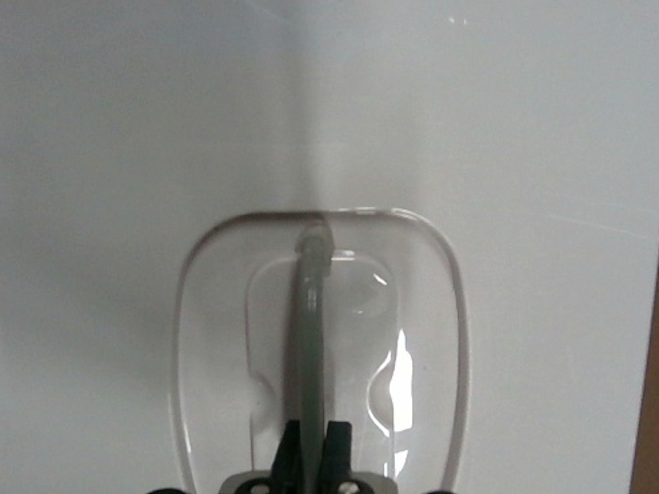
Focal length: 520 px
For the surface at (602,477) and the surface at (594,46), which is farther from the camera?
surface at (602,477)
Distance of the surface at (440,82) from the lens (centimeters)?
19.0
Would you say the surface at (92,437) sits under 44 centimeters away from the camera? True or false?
true
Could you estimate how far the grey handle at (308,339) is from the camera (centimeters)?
18.9
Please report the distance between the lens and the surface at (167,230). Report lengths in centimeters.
19.6
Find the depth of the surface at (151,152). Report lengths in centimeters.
19.1
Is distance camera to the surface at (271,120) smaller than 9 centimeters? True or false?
false
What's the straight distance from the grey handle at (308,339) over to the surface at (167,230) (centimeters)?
6.7
